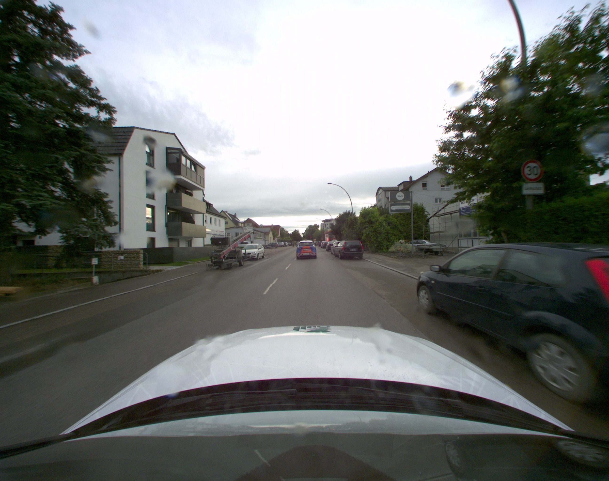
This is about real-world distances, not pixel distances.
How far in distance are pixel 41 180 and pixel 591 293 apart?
12.5 meters

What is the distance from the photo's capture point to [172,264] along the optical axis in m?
15.8

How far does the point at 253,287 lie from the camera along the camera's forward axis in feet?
24.9

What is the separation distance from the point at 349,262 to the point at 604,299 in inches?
507

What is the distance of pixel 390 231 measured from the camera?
22.8 meters

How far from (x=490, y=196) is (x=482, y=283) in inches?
239

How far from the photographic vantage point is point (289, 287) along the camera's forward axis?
734 cm

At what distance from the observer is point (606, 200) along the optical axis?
14.8 feet

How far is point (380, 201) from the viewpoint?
4926cm

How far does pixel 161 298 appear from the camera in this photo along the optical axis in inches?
260

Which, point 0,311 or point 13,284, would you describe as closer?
point 0,311

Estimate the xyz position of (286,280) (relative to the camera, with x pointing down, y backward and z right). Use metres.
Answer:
(1.54, -8.57, -0.83)

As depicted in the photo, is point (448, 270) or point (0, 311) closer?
point (448, 270)

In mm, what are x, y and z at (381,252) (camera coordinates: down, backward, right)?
(1213, -21657, 6951)

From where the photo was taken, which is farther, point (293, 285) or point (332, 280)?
point (332, 280)

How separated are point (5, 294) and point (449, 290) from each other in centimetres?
1191

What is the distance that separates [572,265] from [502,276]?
73cm

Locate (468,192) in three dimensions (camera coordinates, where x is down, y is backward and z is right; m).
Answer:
(-1.50, -7.41, 5.20)

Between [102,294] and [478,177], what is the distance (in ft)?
40.9

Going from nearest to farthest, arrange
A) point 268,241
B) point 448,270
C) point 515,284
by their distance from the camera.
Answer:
point 515,284, point 448,270, point 268,241

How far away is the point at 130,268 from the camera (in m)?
13.1

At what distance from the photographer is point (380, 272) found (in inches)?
397

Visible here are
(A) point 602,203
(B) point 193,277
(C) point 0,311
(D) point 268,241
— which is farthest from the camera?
(D) point 268,241
